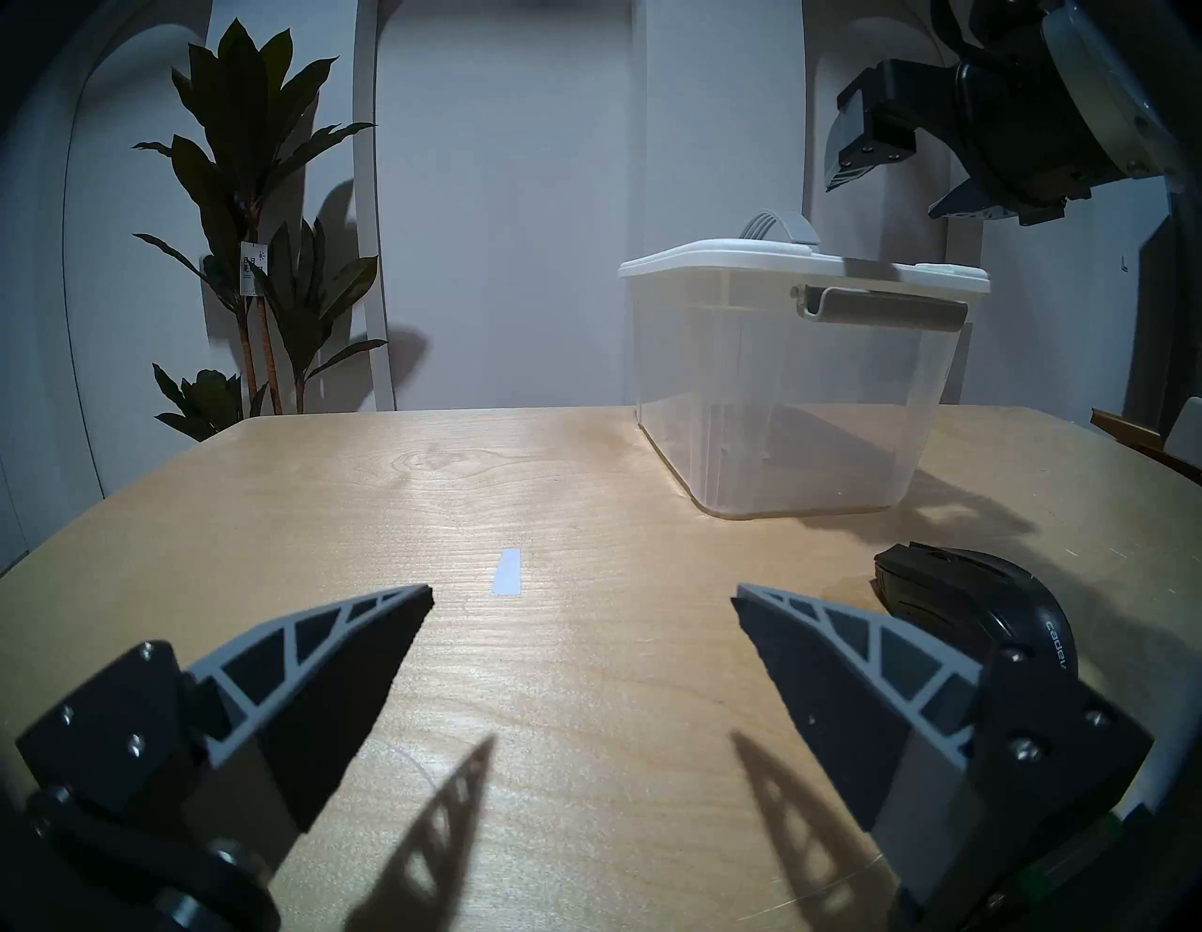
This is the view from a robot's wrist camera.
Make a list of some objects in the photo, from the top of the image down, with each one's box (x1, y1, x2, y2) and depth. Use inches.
green potted plant: [134, 19, 373, 414]; 29.7 in
clear plastic storage box: [620, 239, 989, 517]; 10.4 in
black computer mouse: [874, 543, 1078, 676]; 6.4 in
light blue tape piece: [492, 548, 521, 596]; 9.4 in

